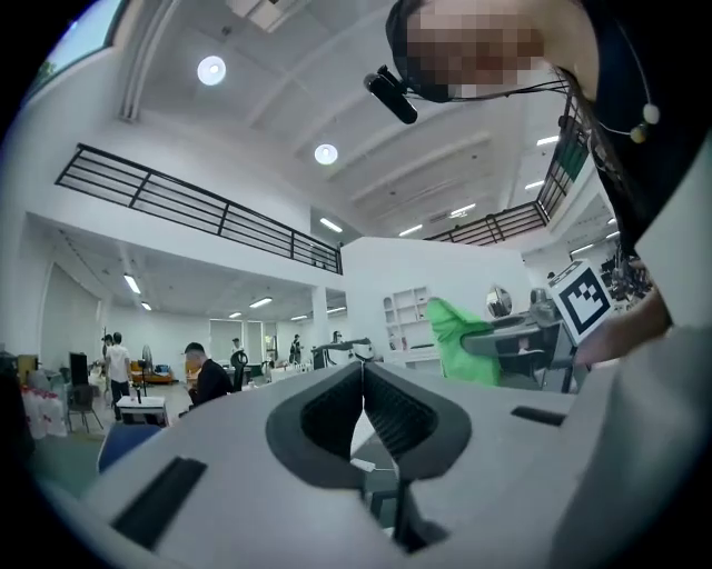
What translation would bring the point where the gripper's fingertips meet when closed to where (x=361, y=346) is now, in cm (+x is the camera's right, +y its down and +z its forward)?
(4.7, 118.9, 300.6)

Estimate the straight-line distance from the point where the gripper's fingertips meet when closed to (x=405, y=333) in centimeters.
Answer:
319.9

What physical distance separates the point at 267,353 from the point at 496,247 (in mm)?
8779

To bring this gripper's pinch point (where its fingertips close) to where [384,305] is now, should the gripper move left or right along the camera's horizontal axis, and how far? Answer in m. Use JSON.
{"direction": "right", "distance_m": 0.513}

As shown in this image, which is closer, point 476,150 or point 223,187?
point 223,187

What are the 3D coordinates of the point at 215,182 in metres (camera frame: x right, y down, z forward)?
(-2.548, -1.777, 2.188)

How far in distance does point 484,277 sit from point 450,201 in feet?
17.01

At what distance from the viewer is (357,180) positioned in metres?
5.09

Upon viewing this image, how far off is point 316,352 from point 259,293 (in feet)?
7.67

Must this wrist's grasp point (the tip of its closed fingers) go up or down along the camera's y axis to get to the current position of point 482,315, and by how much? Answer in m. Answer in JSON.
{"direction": "down", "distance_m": 0.511}

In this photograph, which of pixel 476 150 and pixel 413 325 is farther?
pixel 476 150

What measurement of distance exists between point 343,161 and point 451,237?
12.701 ft

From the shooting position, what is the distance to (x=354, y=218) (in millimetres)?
5806

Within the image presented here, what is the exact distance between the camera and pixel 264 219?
287.1cm

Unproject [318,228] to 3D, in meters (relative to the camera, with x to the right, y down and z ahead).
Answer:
(-1.454, -1.988, 5.938)

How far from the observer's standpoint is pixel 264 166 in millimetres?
3088

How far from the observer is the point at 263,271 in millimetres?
2527

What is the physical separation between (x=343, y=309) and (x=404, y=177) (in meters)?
5.23

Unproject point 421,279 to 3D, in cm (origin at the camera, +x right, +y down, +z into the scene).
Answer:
(122.2, -5.0, 314.3)

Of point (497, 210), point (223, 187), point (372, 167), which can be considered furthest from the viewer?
point (497, 210)

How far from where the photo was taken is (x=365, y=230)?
6285mm

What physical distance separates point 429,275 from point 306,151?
4.51m

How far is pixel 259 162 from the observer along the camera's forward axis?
299.3 cm

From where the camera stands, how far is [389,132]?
3.56 metres

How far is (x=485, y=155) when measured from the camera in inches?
159.80

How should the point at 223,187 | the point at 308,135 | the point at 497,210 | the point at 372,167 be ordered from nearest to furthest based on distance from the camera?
the point at 223,187 → the point at 308,135 → the point at 372,167 → the point at 497,210

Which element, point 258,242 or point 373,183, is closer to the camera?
point 258,242
